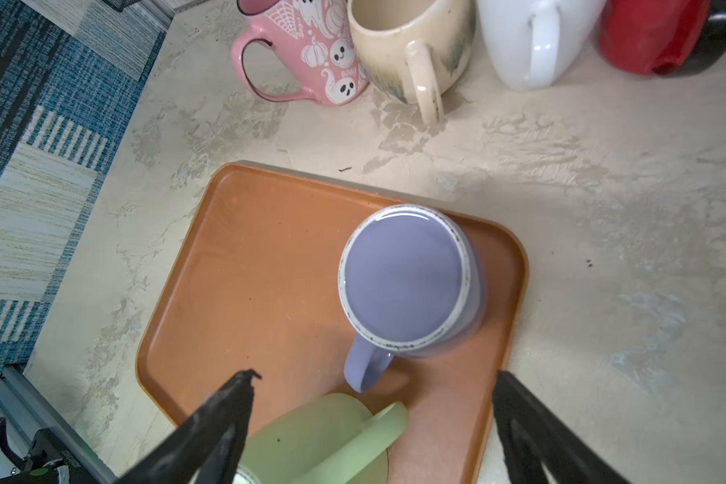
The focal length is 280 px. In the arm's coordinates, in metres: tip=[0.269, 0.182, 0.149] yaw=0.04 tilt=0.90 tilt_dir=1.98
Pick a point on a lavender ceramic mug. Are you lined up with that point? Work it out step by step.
Lavender ceramic mug: pixel (411, 280)
Going straight down, the gripper lands at: (444, 363)
Gap right in the picture ~ 0.003 m
Gap up in the picture ~ 0.043 m
Picture right, in the arm's axes = (cos(yaw), sin(yaw)) = (cos(0.04), sin(0.04)) = (0.999, 0.040)
Picture up, in the arm's axes = (-sin(yaw), cos(yaw)) = (-0.040, 0.999)
Move = gap right * picture right + gap up * picture up = 0.003 * (0.999, 0.040) + 0.043 * (-0.040, 0.999) = (0.001, 0.043) m
Target = tip + move = (0.269, 0.182) + (0.001, 0.043) = (0.270, 0.225) m
Length of the move = sqrt(0.001**2 + 0.043**2) = 0.043 m
Lined up (within 0.02 m)? 0.043 >= 0.02, so no
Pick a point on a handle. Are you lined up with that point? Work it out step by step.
Handle: pixel (417, 51)
Going straight down, the gripper lands at: (444, 363)
Gap right in the picture ~ 0.015 m (measured in the arm's xy plane; from this camera angle, the point appears left of the landing spot)
Gap up in the picture ~ 0.195 m
Picture right, in the arm's axes = (cos(yaw), sin(yaw)) = (cos(0.04), sin(0.04)) = (0.999, 0.040)
Picture up, in the arm's axes = (-sin(yaw), cos(yaw)) = (-0.040, 0.999)
Move = gap right * picture right + gap up * picture up = 0.015 * (0.999, 0.040) + 0.195 * (-0.040, 0.999) = (0.007, 0.195) m
Target = tip + move = (0.269, 0.182) + (0.007, 0.195) = (0.276, 0.377) m
Length of the move = sqrt(0.007**2 + 0.195**2) = 0.195 m
Lined up (within 0.02 m)? 0.195 >= 0.02, so no
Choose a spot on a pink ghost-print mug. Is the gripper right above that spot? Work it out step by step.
Pink ghost-print mug: pixel (296, 20)
Going straight down, the gripper lands at: (444, 363)
Gap right in the picture ~ -0.076 m
Gap up in the picture ~ 0.246 m
Picture right, in the arm's axes = (cos(yaw), sin(yaw)) = (cos(0.04), sin(0.04)) = (0.999, 0.040)
Picture up, in the arm's axes = (-sin(yaw), cos(yaw)) = (-0.040, 0.999)
Move = gap right * picture right + gap up * picture up = -0.076 * (0.999, 0.040) + 0.246 * (-0.040, 0.999) = (-0.086, 0.243) m
Target = tip + move = (0.269, 0.182) + (-0.086, 0.243) = (0.183, 0.425) m
Length of the move = sqrt((-0.086)**2 + 0.243**2) = 0.258 m
Lined up (within 0.02 m)? 0.258 >= 0.02, so no
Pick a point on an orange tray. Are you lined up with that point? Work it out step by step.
Orange tray: pixel (249, 309)
Going straight down, the gripper lands at: (444, 363)
Gap right in the picture ~ -0.200 m
Gap up in the picture ~ 0.046 m
Picture right, in the arm's axes = (cos(yaw), sin(yaw)) = (cos(0.04), sin(0.04)) = (0.999, 0.040)
Picture up, in the arm's axes = (-sin(yaw), cos(yaw)) = (-0.040, 0.999)
Move = gap right * picture right + gap up * picture up = -0.200 * (0.999, 0.040) + 0.046 * (-0.040, 0.999) = (-0.202, 0.038) m
Target = tip + move = (0.269, 0.182) + (-0.202, 0.038) = (0.067, 0.220) m
Length of the move = sqrt((-0.202)**2 + 0.038**2) = 0.206 m
Lined up (within 0.02 m)? 0.206 >= 0.02, so no
